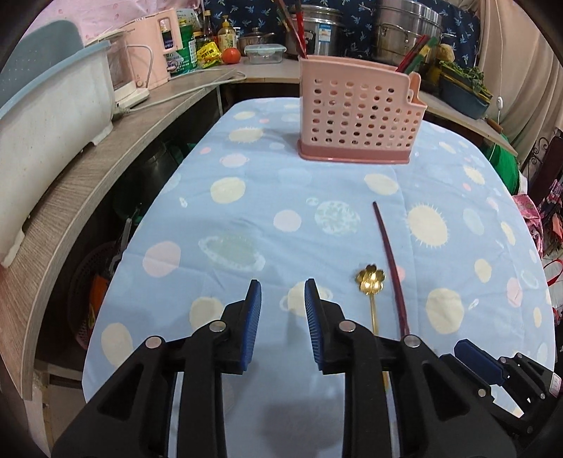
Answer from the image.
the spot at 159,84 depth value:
44.1 cm
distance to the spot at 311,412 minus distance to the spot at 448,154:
-20.8 cm
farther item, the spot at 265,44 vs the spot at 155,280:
the spot at 265,44
